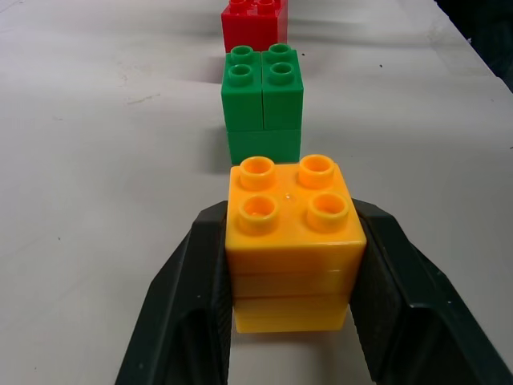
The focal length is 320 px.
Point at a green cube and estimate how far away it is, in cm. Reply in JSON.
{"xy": [241, 88], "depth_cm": 12.3}
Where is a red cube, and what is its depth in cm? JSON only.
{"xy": [253, 23], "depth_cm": 17.3}
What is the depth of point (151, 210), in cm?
13.0
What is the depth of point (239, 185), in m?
0.09
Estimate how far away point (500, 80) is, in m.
0.18
